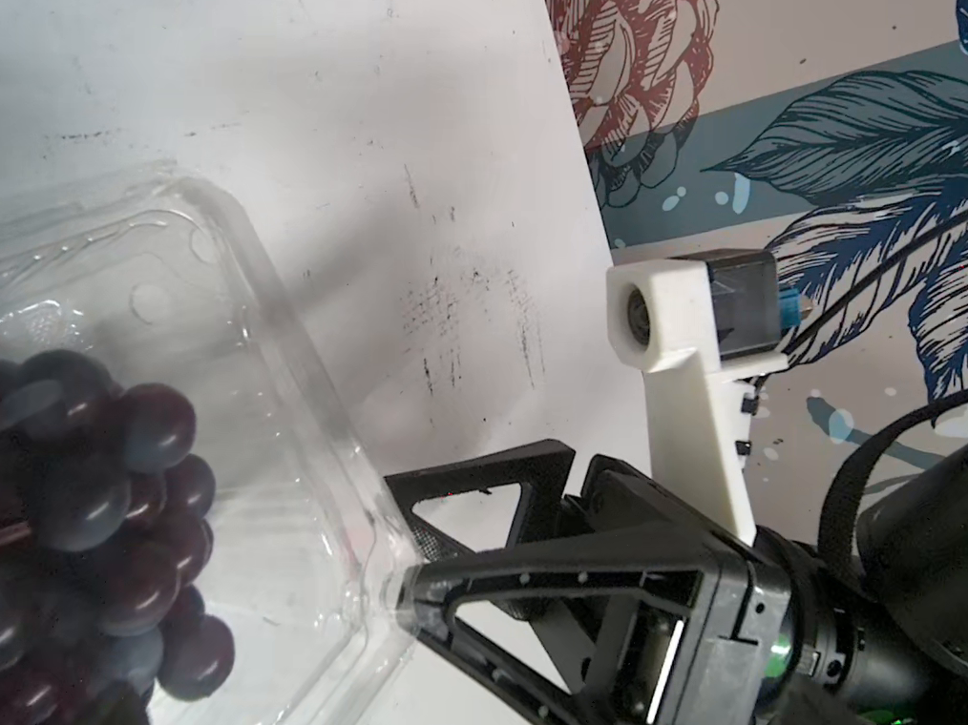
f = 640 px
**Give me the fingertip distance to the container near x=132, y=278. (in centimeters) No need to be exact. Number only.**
16

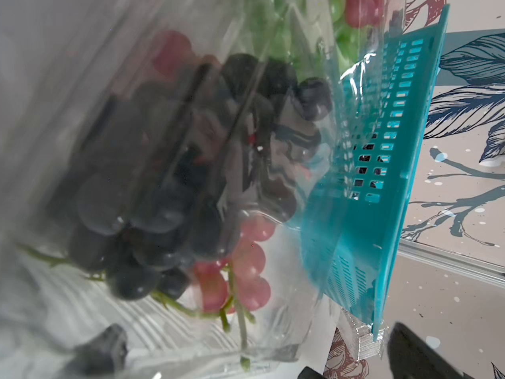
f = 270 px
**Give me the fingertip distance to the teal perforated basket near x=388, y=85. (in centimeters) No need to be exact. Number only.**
22

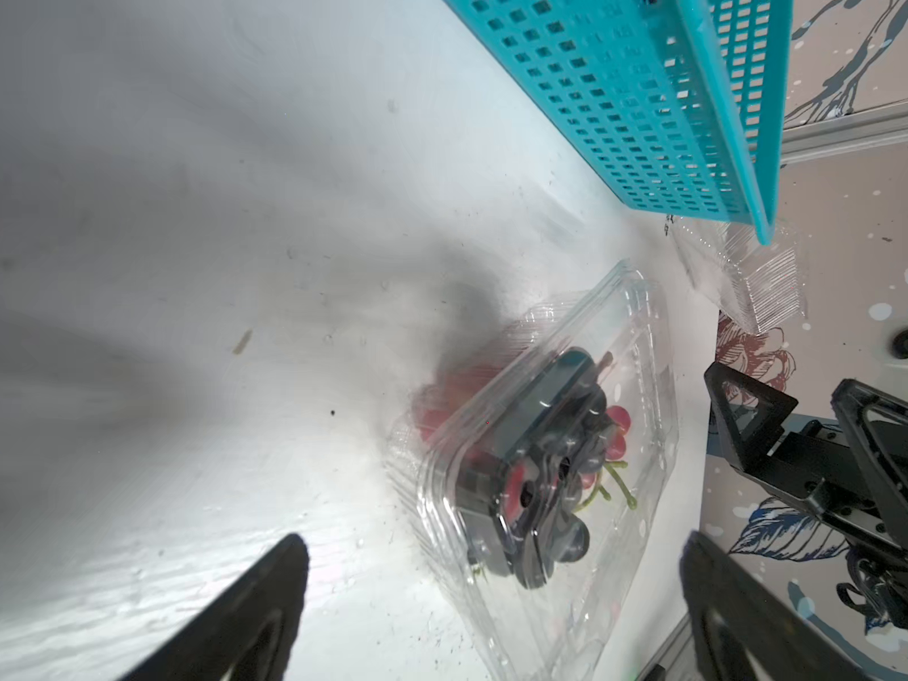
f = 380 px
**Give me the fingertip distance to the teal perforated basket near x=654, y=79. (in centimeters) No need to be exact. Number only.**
19

